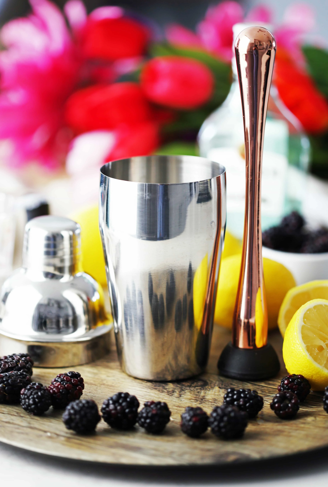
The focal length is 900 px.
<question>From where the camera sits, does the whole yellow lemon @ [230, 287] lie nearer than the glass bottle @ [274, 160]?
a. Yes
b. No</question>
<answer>a</answer>
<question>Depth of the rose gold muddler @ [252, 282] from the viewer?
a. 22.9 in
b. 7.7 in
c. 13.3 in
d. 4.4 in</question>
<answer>a</answer>
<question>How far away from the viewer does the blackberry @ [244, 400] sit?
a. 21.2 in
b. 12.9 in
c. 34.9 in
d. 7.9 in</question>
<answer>a</answer>
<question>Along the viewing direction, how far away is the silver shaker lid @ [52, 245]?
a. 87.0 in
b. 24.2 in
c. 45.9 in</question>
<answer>b</answer>
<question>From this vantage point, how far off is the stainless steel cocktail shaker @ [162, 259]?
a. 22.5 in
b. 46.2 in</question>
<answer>a</answer>
